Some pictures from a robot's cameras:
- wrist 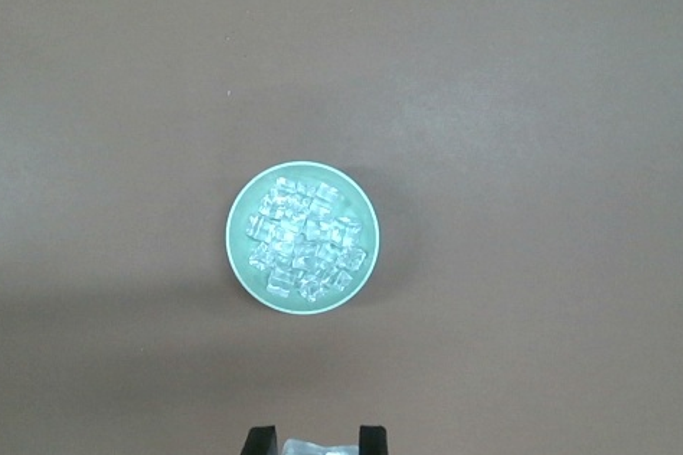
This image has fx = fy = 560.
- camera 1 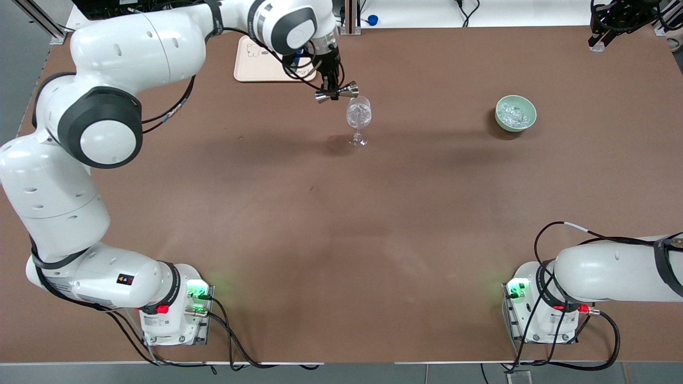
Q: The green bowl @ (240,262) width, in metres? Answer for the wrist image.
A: 0.14 meters
